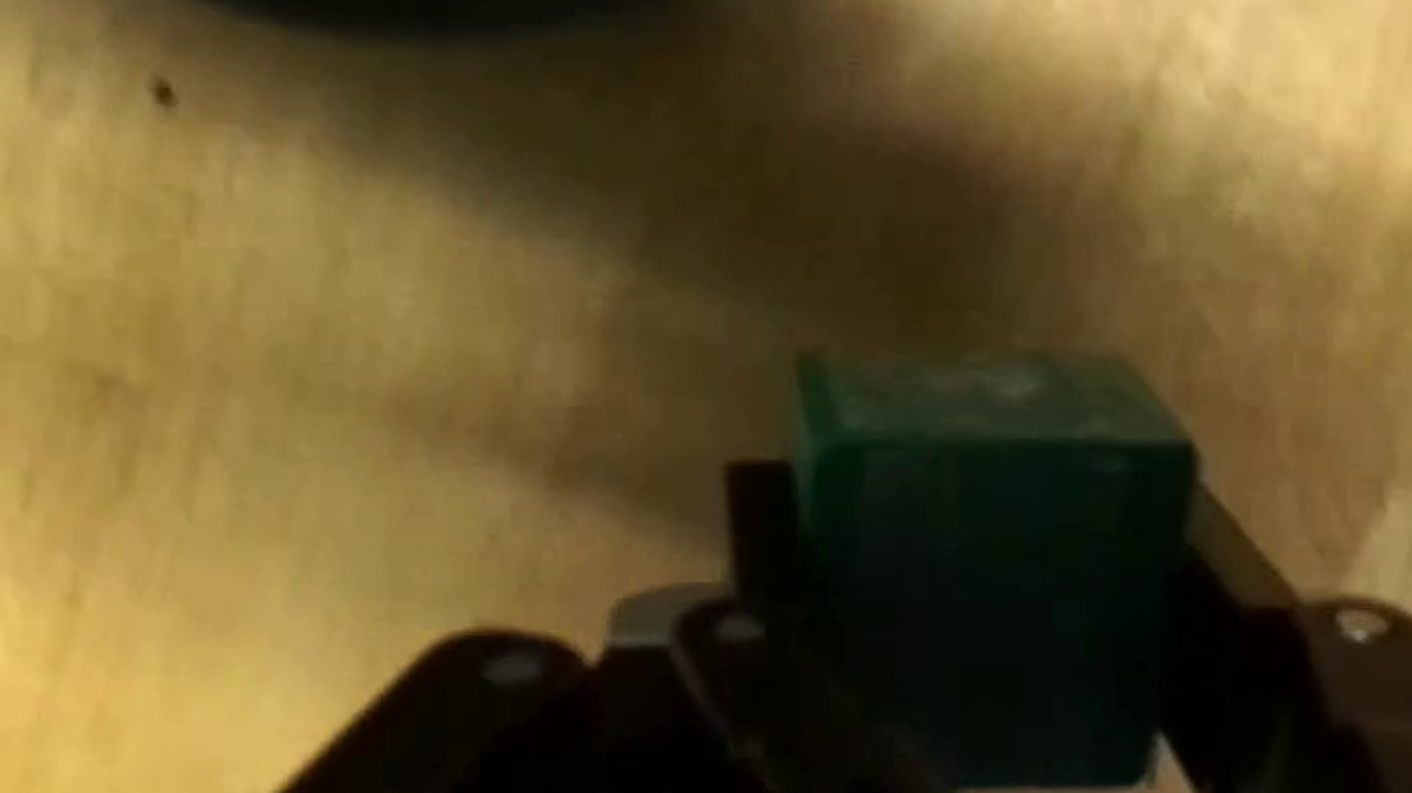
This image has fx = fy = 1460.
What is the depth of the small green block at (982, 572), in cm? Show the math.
Actual size ≈ 3.7 cm
Opposite edges: (806, 572), (1181, 572)
Apparent size = 1181 - 806 = 375 px
Distance = focal length × actual size / apparent size = 1460 × 3.7 / 375 = 14.4 cm
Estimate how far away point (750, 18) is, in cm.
27.7
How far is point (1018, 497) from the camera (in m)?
0.14
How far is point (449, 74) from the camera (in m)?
0.28
